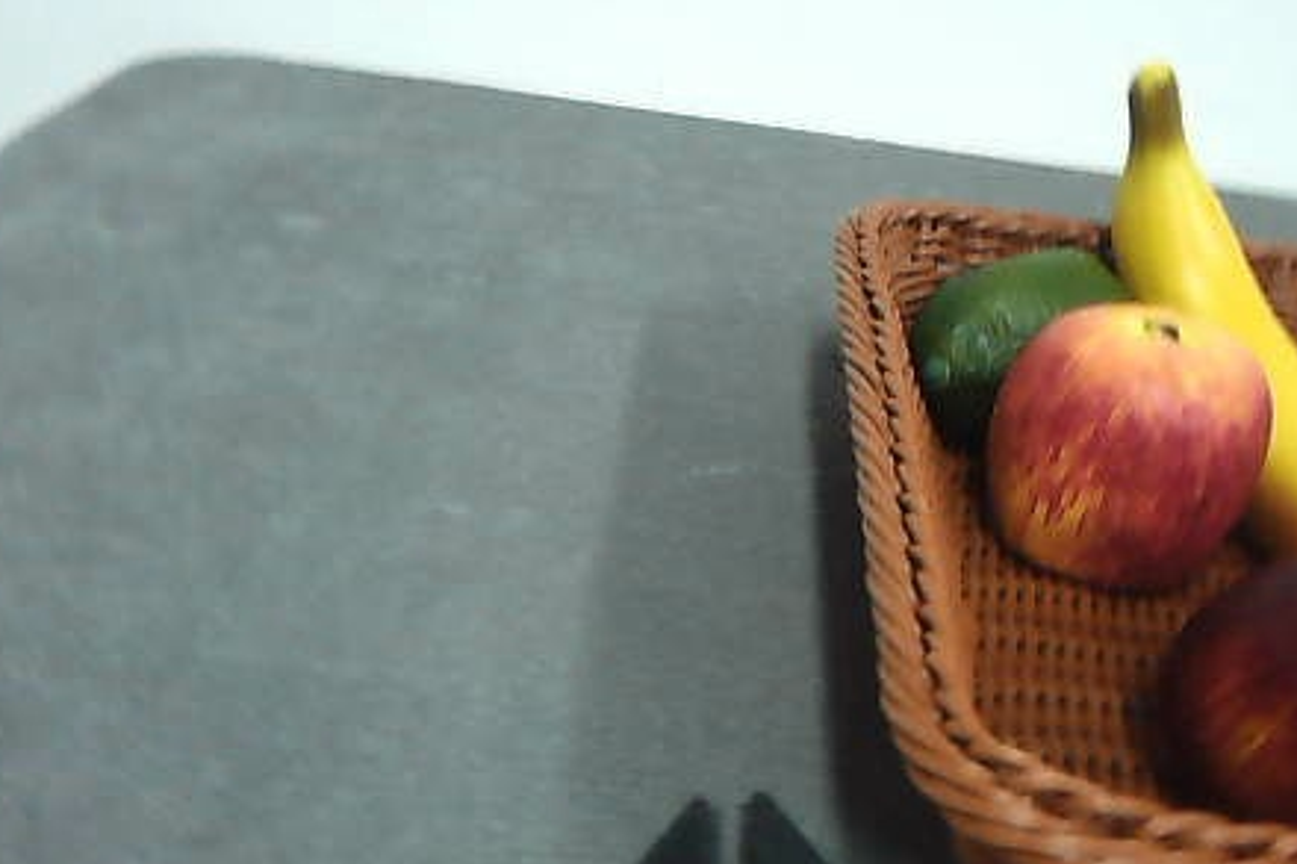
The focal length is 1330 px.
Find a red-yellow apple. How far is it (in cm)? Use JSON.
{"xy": [1133, 417], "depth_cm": 32.2}
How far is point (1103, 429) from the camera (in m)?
0.324
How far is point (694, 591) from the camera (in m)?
0.348
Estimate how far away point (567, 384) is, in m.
0.434
